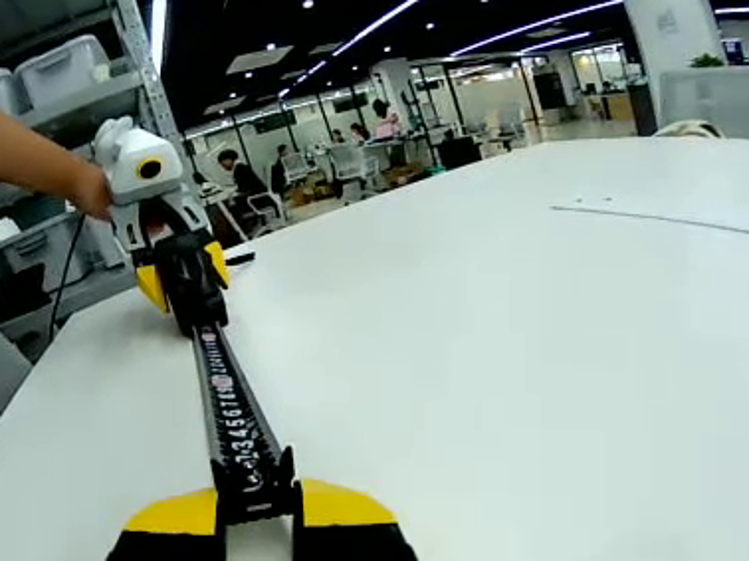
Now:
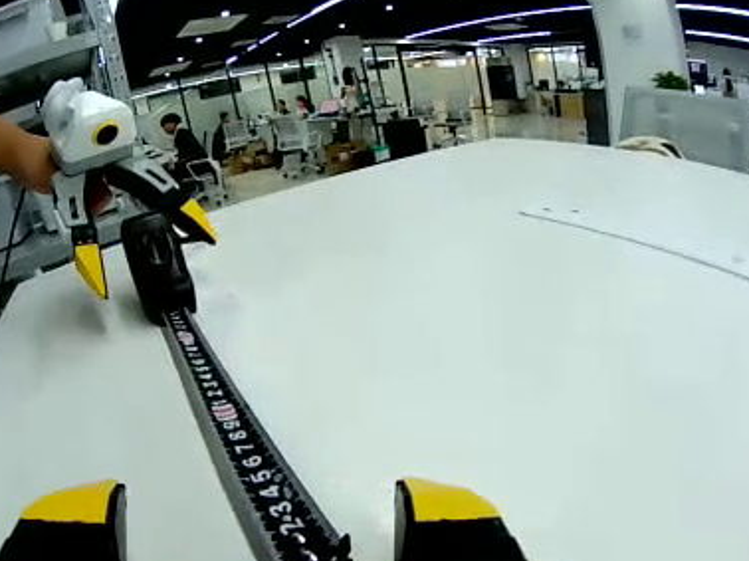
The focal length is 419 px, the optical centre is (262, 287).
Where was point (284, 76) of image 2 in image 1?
[337, 105]
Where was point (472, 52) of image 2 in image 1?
[517, 63]
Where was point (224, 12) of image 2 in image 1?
[270, 46]
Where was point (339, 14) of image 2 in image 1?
[383, 38]
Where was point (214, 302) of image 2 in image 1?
[252, 317]
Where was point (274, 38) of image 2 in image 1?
[322, 67]
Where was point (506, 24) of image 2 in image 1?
[545, 30]
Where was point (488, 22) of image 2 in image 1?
[528, 30]
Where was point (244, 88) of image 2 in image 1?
[299, 120]
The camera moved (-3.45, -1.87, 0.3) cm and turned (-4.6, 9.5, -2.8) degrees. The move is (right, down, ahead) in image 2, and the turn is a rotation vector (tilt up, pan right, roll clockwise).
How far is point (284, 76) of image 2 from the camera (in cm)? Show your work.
Same point in image 1: (337, 105)
Lens distortion: too large to triangulate
Estimated depth ~ 562.8 cm
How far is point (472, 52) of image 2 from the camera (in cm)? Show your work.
Same point in image 1: (517, 63)
Lens distortion: too large to triangulate
Estimated depth ~ 505.9 cm
